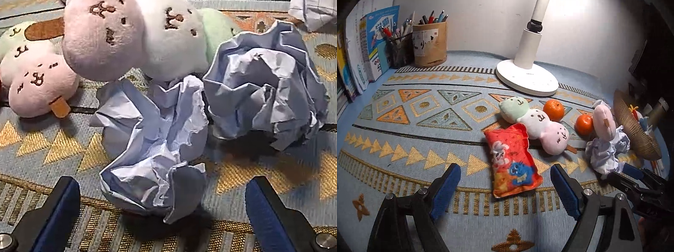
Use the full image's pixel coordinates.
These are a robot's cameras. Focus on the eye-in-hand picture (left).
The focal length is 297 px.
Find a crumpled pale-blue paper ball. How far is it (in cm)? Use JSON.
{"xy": [153, 149], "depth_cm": 12.8}
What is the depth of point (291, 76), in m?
0.110
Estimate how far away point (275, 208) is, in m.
0.090
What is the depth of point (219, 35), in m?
0.160
